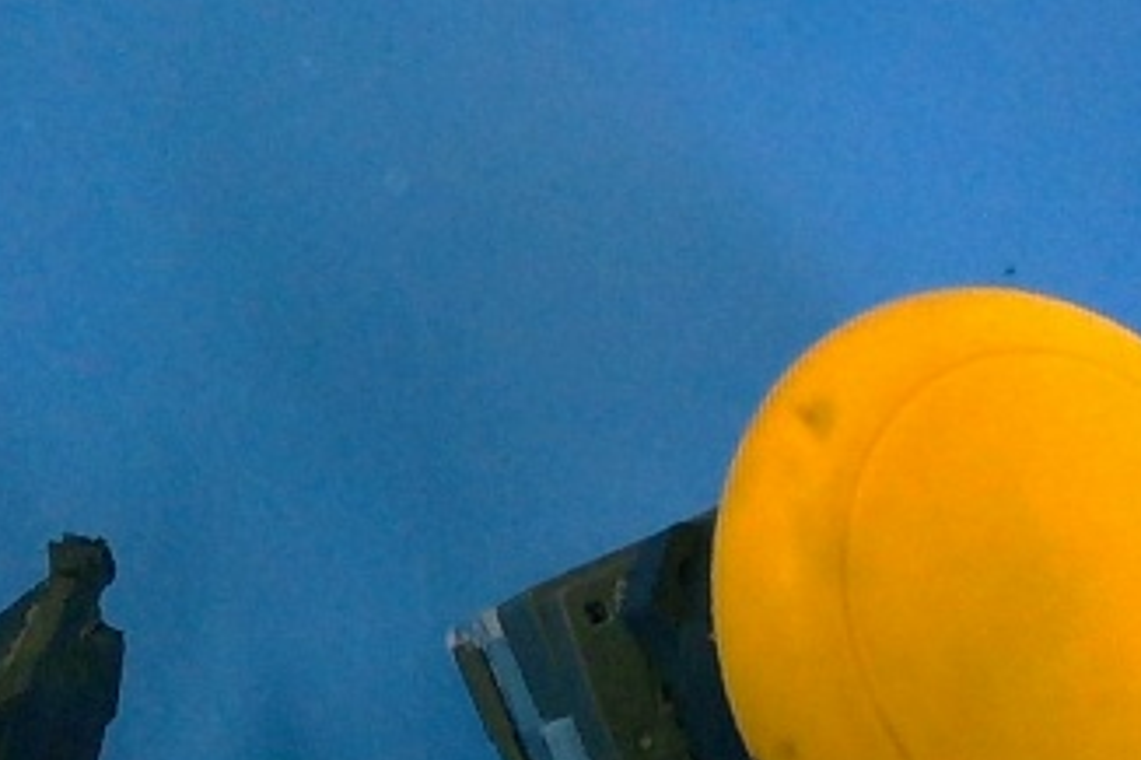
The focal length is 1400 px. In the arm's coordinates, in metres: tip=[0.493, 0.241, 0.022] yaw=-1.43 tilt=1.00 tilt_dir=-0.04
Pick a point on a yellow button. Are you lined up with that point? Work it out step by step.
Yellow button: pixel (1020, 635)
Spot straight below the gripper: (683, 616)
Gap right in the picture ≈ 0.007 m
Gap up in the picture ≈ -0.006 m
Picture right, in the arm's axes = (cos(yaw), sin(yaw)) = (cos(-1.43), sin(-1.43)) = (0.140, -0.990)
Picture up, in the arm's axes = (-sin(yaw), cos(yaw)) = (0.990, 0.140)
Move = gap right * picture right + gap up * picture up = 0.007 * (0.140, -0.990) + (-0.006) * (0.990, 0.140) = (-0.005, -0.008) m
New position = tip + move = (0.493, 0.241) + (-0.005, -0.008) = (0.488, 0.233) m
Length of the move = sqrt((-0.005)^2 + (-0.008)^2) = 0.009 m
Lined up (within 0.02 m)? 0.009 < 0.02, so yes
